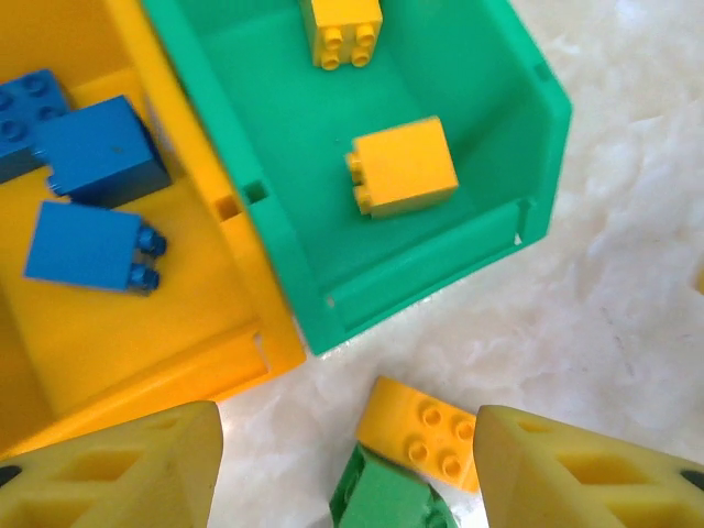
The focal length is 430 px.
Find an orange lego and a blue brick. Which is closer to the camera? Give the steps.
Orange lego: at (411, 428), depth ≈ 18.9 cm
Blue brick: at (84, 246), depth ≈ 16.8 cm
Compare the depths: 16.8 < 18.9
Answer: blue brick
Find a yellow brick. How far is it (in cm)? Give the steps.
Pixel: (343, 28)
Opposite edges: (308, 35), (377, 35)
Span in pixels = 377 − 308 = 69 px
Physical span ≈ 3.4 cm
Depth = focal length × physical span ÷ span in pixels = 430 × 3.4 ÷ 69 = 21.2 cm
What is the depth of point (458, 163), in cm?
21.9
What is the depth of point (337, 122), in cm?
22.3
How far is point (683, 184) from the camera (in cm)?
24.6
